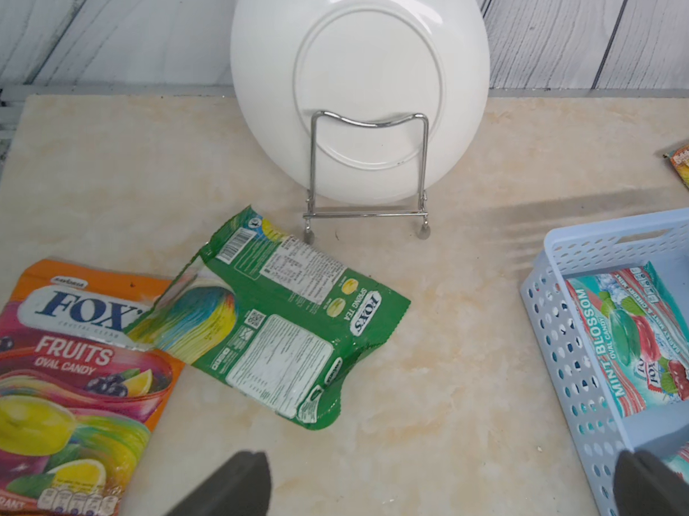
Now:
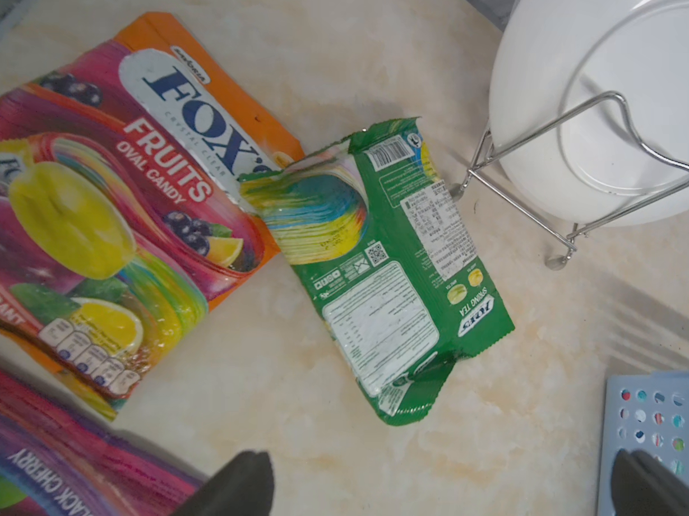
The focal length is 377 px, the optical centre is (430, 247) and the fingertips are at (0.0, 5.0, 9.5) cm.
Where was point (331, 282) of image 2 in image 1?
[224, 358]
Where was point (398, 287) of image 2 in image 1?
[282, 331]
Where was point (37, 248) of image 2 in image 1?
[11, 454]
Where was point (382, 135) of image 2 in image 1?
[227, 236]
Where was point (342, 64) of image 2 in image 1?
[184, 206]
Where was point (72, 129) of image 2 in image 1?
[2, 371]
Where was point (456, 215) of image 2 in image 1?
[312, 253]
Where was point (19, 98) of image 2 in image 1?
out of view
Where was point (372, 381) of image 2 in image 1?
[286, 407]
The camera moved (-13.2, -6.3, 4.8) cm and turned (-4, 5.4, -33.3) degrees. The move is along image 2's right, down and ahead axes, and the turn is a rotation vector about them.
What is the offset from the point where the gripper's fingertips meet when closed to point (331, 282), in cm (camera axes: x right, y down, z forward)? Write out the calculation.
Match in image 1: (224, 358)
Lens distortion: small
Corrected for the turn = (224, 358) rotated by (4, -5.4, 33.3) degrees = (157, 189)
Shift in x = 157 - 331 = -174 px
Pixels from centre = 157 - 430 = -273 px
Depth = (focal length × move right - pixels from centre × move ahead) / shift = (377 × (-13.2) - (-273) × 4.8) / (-174) = (-4976.4 - (-1310.4)) / (-174) = -3666 / (-174) = 21.1 cm
Right of the camera = (x - centre x) × depth / focal length = (331 - 430) × 21.1 / 377 = -5.5 cm
Down from the camera = (y - centre y) × depth / focal length = (282 - 247) × 21.1 / 377 = 2.0 cm
Offset = (right, down, depth) - fingertips = (-5.5, 2.0, 21.1) - (0.0, 5.0, 9.5) = (-5.5, -3.0, 11.6) cm
Would the fingertips close on that exact spot? no
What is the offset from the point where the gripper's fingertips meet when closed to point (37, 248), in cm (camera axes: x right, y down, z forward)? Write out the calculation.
Match in image 1: (11, 454)
Lens distortion: small
Corrected for the turn = (11, 454) rotated by (4, -5.4, 33.3) degrees = (-116, 146)
Shift in x = -116 - 37 = -153 px
Pixels from centre = -116 - 430 = -546 px
Depth = (focal length × move right - pixels from centre × move ahead) / shift = (377 × (-13.2) - (-546) × 4.8) / (-153) = (-4976.4 - (-2620.8)) / (-153) = -2355.6 / (-153) = 15.4 cm
Right of the camera = (x - centre x) × depth / focal length = (37 - 430) × 15.4 / 377 = -16.1 cm
Down from the camera = (y - centre y) × depth / focal length = (248 - 247) × 15.4 / 377 = 0.0 cm
Offset = (right, down, depth) - fingertips = (-16.1, 0.0, 15.4) - (0.0, 5.0, 9.5) = (-16.1, -5.0, 5.9) cm
Would the fingertips close on that exact spot? no
